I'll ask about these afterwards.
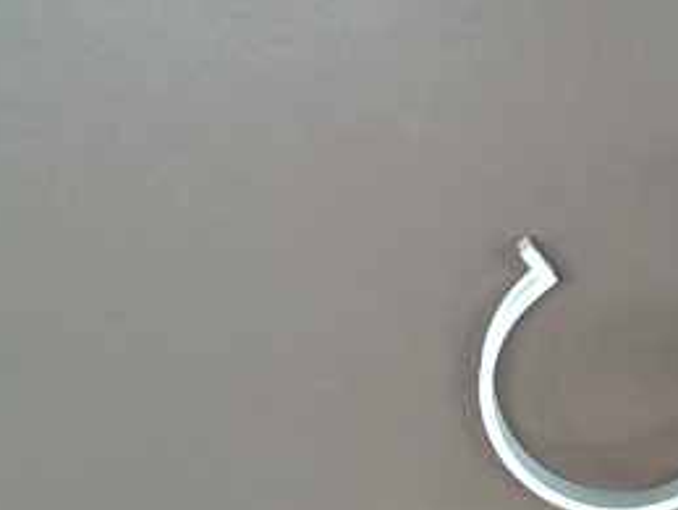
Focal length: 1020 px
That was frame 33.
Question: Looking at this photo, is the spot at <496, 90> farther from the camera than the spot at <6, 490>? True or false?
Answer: false

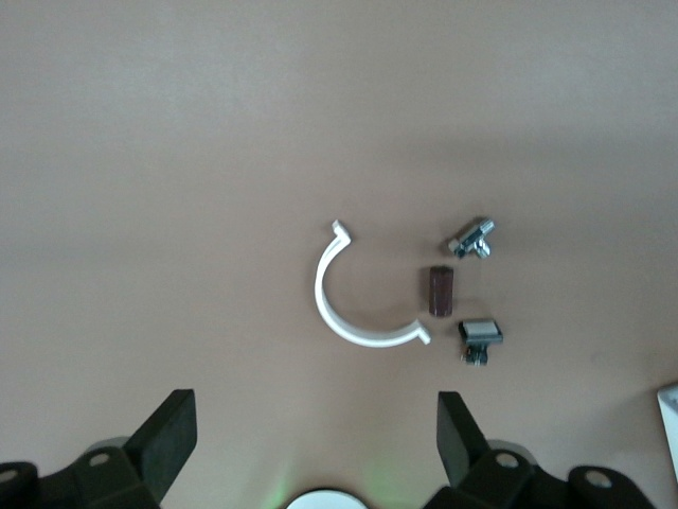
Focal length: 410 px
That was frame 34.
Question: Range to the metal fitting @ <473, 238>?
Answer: 492 mm

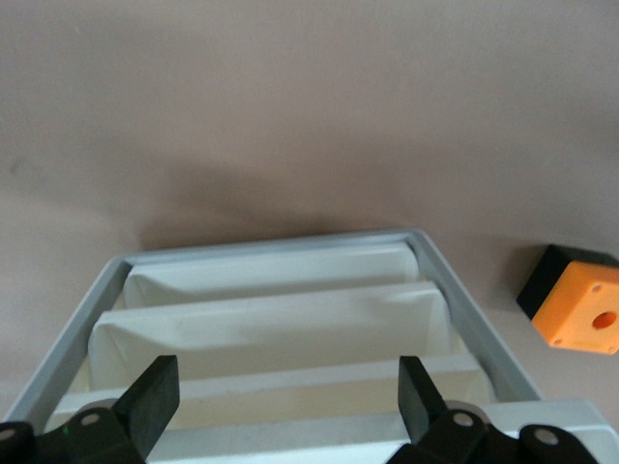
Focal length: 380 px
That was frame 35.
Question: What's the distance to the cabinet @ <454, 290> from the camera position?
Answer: 270 mm

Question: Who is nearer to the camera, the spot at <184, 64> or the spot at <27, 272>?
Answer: the spot at <184, 64>

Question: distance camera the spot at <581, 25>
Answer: 271 mm

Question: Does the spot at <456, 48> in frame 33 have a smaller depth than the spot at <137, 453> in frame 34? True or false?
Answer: false

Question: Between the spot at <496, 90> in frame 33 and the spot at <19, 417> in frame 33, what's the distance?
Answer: 346 mm

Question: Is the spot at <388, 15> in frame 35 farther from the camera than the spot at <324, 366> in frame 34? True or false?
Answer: false

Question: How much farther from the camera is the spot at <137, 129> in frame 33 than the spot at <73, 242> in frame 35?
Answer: 260 mm

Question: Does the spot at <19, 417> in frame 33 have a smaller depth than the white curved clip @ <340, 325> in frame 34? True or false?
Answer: false

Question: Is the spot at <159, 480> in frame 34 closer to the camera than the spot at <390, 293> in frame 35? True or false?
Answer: true

